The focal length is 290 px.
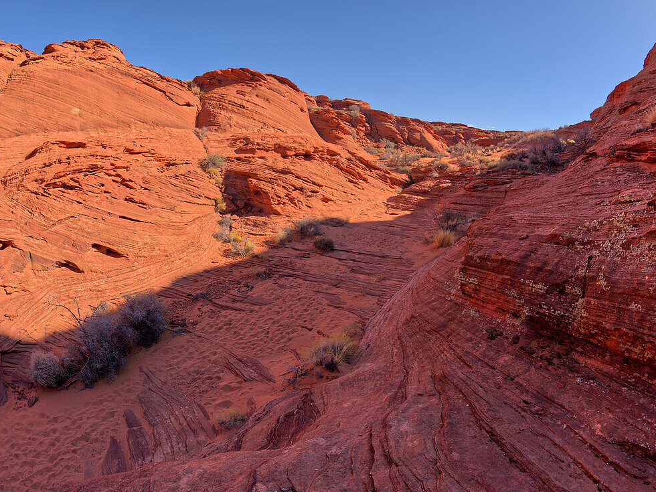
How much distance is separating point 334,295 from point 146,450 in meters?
4.76

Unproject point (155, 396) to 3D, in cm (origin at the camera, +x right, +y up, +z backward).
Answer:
(-276, -242, -472)

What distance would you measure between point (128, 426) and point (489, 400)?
4793 mm

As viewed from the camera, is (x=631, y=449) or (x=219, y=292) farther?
(x=219, y=292)

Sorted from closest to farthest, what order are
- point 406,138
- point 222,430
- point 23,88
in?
point 222,430 → point 23,88 → point 406,138

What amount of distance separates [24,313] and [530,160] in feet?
59.3

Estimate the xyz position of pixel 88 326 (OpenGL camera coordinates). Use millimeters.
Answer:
(-4383, -1471, -5405)

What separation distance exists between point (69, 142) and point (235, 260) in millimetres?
7361

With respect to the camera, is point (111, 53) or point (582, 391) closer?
point (582, 391)

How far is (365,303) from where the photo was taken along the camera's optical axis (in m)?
7.09

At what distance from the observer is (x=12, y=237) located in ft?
22.8

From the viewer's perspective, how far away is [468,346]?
298 centimetres

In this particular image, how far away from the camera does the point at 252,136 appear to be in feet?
54.0

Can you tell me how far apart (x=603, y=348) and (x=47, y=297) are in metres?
9.30

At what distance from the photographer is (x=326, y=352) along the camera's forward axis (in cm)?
475

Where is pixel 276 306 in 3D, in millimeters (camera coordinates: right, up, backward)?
(-1282, -1492, -7280)

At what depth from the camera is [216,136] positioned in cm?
1666

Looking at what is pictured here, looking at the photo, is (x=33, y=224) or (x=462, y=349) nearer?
(x=462, y=349)

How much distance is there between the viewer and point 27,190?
8282 mm

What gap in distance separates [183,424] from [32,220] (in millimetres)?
7305

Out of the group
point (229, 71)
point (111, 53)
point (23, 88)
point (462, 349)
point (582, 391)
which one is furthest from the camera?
point (229, 71)

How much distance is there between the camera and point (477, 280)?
3.39m

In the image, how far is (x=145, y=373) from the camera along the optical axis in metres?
5.18
